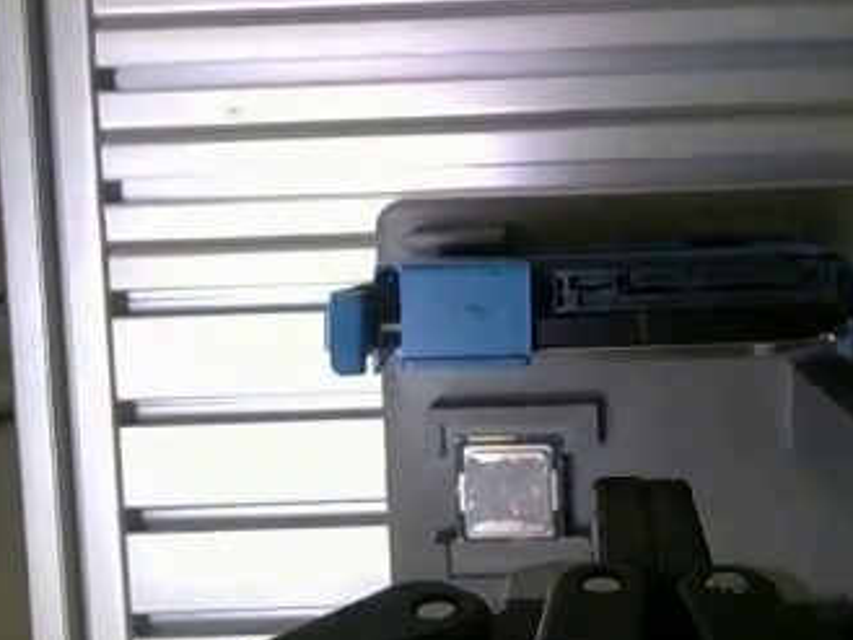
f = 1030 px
<question>Tell me if the processor chip would slide into a 2 inches opening without touching the sides. Answer in JSON.</question>
<answer>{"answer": true}</answer>
<question>Along the viewing direction, how far away is the processor chip (inches)? Answer in JSON.</question>
<answer>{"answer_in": 13.7}</answer>
